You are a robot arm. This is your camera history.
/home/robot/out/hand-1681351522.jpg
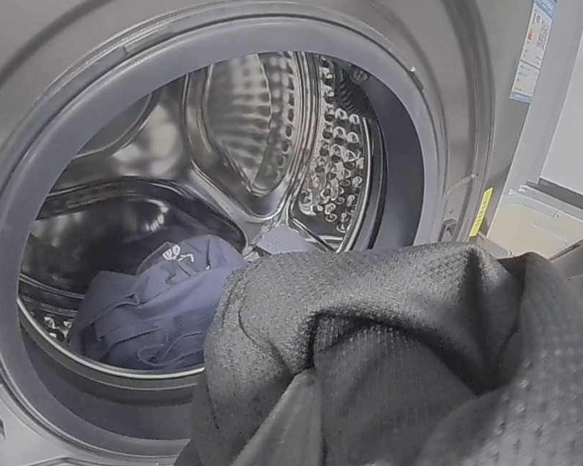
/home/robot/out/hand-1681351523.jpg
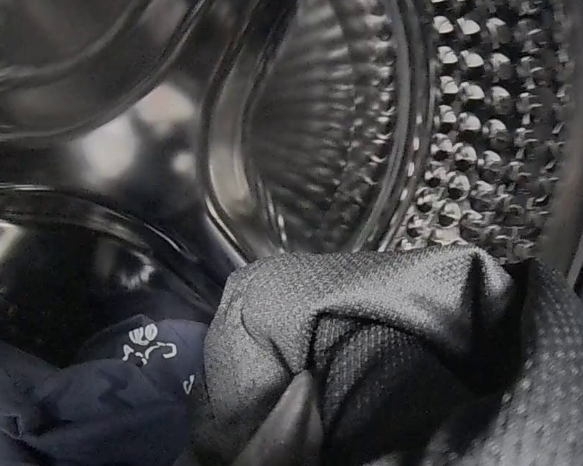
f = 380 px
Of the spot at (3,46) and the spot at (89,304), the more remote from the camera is the spot at (89,304).
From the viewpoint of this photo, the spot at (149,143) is 24.7cm away.
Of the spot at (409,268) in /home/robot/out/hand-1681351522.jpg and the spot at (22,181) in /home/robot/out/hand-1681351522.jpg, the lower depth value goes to the spot at (409,268) in /home/robot/out/hand-1681351522.jpg.
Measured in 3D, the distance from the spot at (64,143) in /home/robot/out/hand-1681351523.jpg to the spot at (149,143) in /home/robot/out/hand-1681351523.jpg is 5.8cm.
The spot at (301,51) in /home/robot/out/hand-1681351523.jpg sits 27.5cm from the camera.
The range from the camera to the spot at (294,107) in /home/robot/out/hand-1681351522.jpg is 54.1cm.
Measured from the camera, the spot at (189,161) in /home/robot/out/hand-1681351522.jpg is 47.7cm away.
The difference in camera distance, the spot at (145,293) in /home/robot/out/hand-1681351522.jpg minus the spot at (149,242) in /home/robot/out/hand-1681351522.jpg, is -13.5cm.
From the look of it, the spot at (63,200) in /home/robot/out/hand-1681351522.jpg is 41.6cm from the camera.
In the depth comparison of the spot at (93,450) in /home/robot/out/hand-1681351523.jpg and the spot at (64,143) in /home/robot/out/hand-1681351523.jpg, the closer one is the spot at (93,450) in /home/robot/out/hand-1681351523.jpg.
